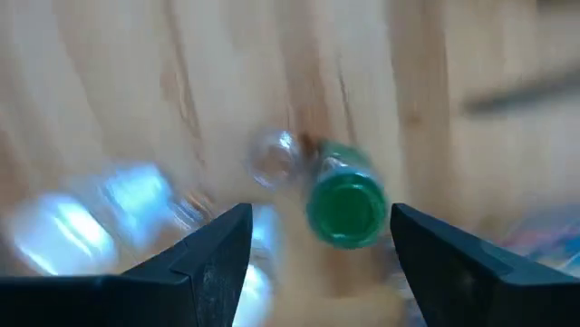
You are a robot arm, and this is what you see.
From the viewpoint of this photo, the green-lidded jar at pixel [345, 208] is 15.3 centimetres away.
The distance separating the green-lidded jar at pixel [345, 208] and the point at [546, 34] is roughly 22.0 centimetres.
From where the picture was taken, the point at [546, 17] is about 22.2 centimetres away.
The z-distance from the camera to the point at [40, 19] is 24.2 centimetres.
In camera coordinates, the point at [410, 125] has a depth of 24.6 centimetres.
